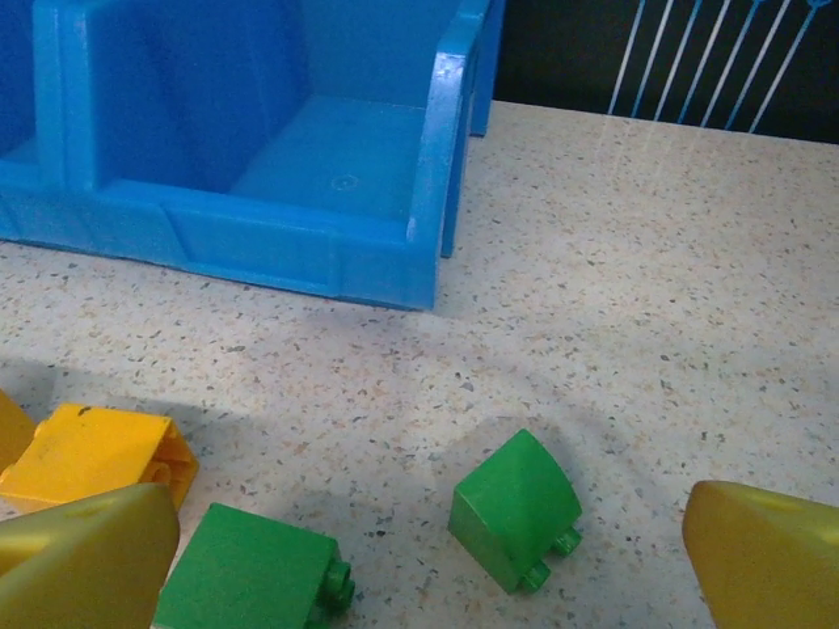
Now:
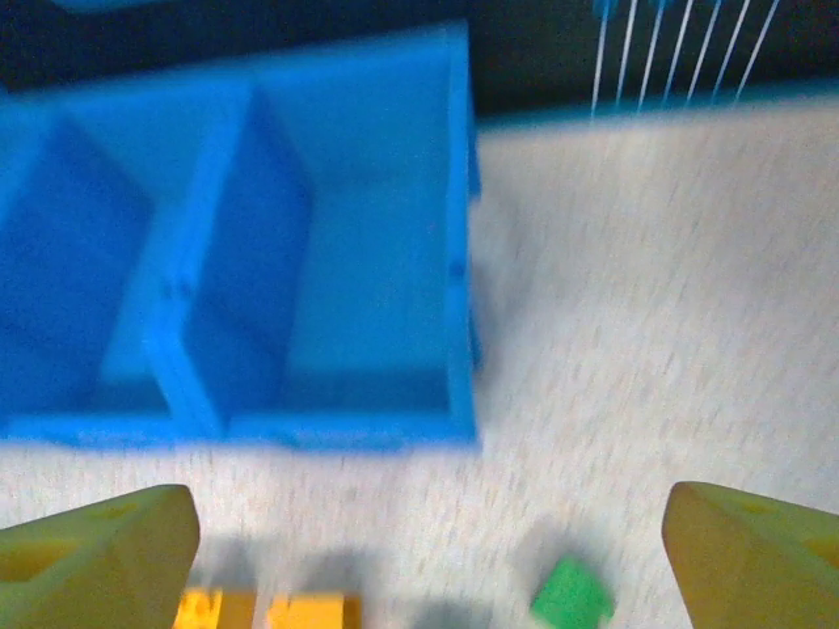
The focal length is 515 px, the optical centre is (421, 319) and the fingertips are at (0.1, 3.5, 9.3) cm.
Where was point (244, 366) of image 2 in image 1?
[165, 156]
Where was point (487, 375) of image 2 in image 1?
[451, 268]
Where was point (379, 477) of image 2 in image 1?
[282, 337]
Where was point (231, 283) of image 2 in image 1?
[187, 54]
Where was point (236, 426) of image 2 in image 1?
[119, 186]
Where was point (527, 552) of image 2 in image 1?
[464, 456]
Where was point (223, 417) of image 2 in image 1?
[106, 166]
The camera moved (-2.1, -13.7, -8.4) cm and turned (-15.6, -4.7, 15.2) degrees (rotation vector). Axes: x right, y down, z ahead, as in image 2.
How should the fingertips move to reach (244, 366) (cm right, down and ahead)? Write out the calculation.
Same point in image 1: (165, 156)
Lens distortion: small
With the camera's turn undone = (165, 156) rotated by (15.6, 4.7, -15.2) degrees = (136, 73)
Parallax in y = 73 − 366 = -293 px
Pixels from centre = 73 − 319 = -246 px
Depth = (focal length × move down − pixels from centre × move ahead) ÷ parallax = (515 × (-13.7) − (-246) × (-8.4)) ÷ (-293) = (-7055.5 − 2066.4) ÷ (-293) = -9121.9 ÷ (-293) = 31.1 cm
Right of the camera = (x − centre x) × depth ÷ focal length = (244 − 421) × 31.1 ÷ 515 = -10.7 cm
Down from the camera = (y − centre y) × depth ÷ focal length = (366 − 319) × 31.1 ÷ 515 = 2.8 cm
From the fingertips = (right, down, depth) − fingertips = (-10.7, 2.8, 31.1) − (0.1, 3.5, 9.3) = (-10.8, -0.7, 21.8) cm
Is that point where the fingertips would close? no
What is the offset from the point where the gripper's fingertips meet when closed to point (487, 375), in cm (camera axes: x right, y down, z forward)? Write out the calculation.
Same point in image 1: (451, 268)
Lens distortion: small
With the camera's turn undone = (451, 268) rotated by (15.6, 4.7, -15.2) degrees = (462, 107)
Parallax in y = 107 − 375 = -268 px
Pixels from centre = 107 − 319 = -212 px
Depth = (focal length × move down − pixels from centre × move ahead) ÷ parallax = (515 × (-13.7) − (-212) × (-8.4)) ÷ (-268) = (-7055.5 − 1780.8) ÷ (-268) = -8836.3 ÷ (-268) = 33.0 cm
Right of the camera = (x − centre x) × depth ÷ focal length = (487 − 421) × 33.0 ÷ 515 = 4.2 cm
Down from the camera = (y − centre y) × depth ÷ focal length = (375 − 319) × 33.0 ÷ 515 = 3.6 cm
From the fingertips = (right, down, depth) − fingertips = (4.2, 3.6, 33.0) − (0.1, 3.5, 9.3) = (4.1, 0.1, 23.7) cm
Is that point where the fingertips would close? no
